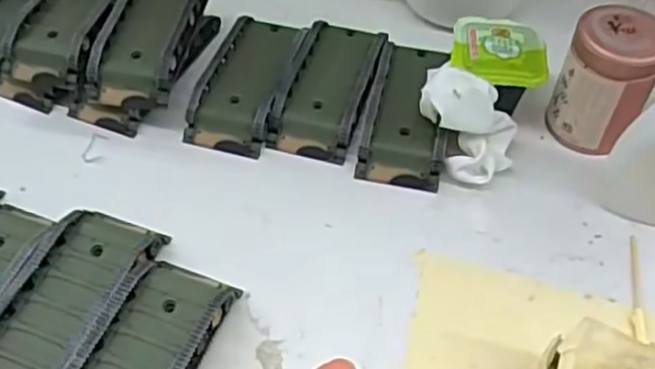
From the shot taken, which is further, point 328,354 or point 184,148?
point 184,148

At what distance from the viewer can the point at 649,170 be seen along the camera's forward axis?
321 mm

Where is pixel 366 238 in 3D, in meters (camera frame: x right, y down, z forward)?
(0.019, 0.026, 0.335)

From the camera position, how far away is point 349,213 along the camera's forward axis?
345 millimetres

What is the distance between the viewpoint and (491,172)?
13.87 inches

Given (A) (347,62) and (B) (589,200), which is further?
(A) (347,62)

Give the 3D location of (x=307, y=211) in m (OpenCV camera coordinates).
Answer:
(-0.010, 0.013, 0.347)

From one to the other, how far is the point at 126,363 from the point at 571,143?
249 millimetres

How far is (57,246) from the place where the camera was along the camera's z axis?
1.027 ft

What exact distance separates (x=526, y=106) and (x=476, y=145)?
5.1cm

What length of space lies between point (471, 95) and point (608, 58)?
2.56 inches

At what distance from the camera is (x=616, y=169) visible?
1.092 feet

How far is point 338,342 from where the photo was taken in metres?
0.302

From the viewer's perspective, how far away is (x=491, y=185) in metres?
0.354

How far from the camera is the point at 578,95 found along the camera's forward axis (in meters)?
0.349

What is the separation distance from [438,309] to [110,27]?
9.05 inches

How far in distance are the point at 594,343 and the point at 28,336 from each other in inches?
8.90

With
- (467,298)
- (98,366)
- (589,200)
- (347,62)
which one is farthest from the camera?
(347,62)

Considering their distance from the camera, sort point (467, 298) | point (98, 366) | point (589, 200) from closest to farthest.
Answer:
point (98, 366), point (467, 298), point (589, 200)

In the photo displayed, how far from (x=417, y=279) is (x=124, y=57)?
0.637 feet

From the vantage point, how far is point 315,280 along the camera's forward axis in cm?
32.1

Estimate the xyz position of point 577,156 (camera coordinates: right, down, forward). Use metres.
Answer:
(0.132, -0.015, 0.370)

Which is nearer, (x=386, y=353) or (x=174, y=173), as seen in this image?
(x=386, y=353)
